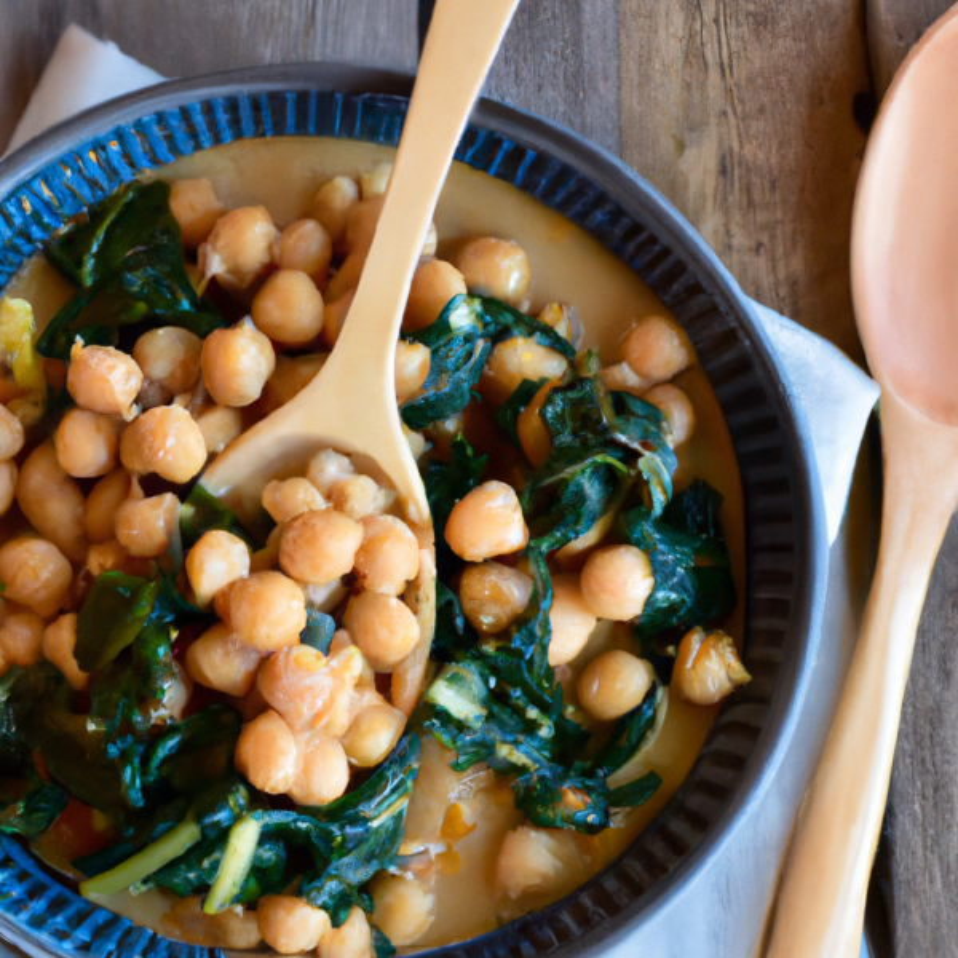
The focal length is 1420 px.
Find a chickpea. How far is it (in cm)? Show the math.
Position in the image: (51, 502)
Edge pixels: (32, 452), (77, 561)
Size in the image = sqrt((77 - 32)^2 + (561 - 452)^2) = 118 px
Real size ≈ 1.6 cm
Depth = focal length * real size / size in the image = 1420 * 1.6 / 118 = 19.3 cm
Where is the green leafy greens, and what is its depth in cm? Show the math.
Position in the image: (123, 272)
Edge pixels: (64, 360), (168, 186)
Size in the image = sqrt((168 - 64)^2 + (360 - 186)^2) = 203 px
Real size ≈ 2.8 cm
Depth = focal length * real size / size in the image = 1420 * 2.8 / 203 = 19.6 cm
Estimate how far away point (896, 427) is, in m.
0.21
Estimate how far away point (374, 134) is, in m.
0.20
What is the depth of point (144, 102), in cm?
19.0
